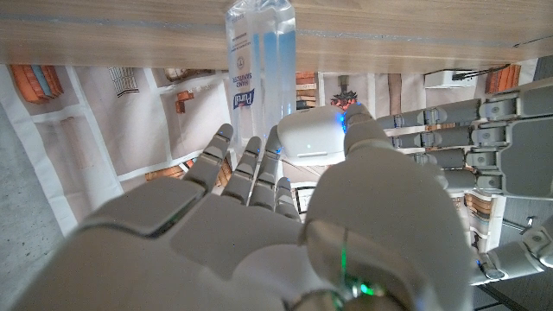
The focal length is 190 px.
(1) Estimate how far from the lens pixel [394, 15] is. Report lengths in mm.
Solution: 291 mm
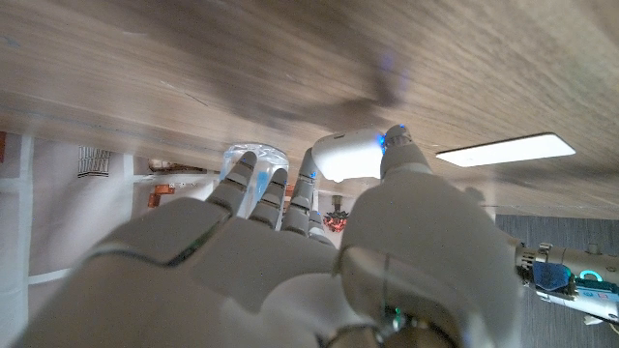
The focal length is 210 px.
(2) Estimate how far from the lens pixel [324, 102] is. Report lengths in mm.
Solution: 157 mm
